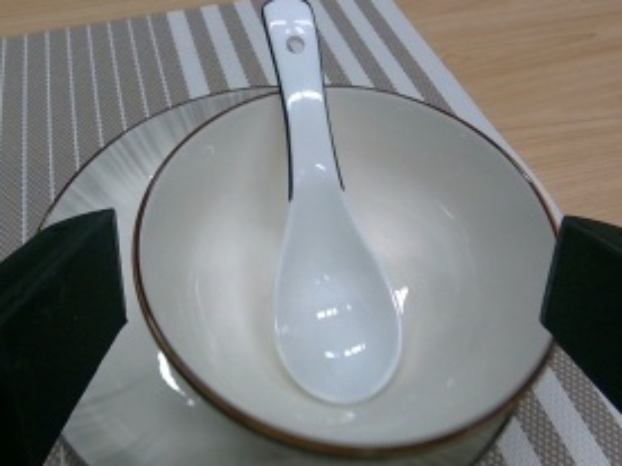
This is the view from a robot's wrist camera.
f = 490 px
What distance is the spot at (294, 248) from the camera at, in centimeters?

Approximately 16.3 centimeters.

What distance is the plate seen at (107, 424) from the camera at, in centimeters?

Approximately 15.3 centimeters.

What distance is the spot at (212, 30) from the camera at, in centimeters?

Approximately 30.6 centimeters.

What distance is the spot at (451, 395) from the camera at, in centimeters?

Approximately 13.6 centimeters.

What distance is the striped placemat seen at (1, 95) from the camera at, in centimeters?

Approximately 26.4 centimeters.

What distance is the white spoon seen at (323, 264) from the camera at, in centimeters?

Approximately 16.4 centimeters.

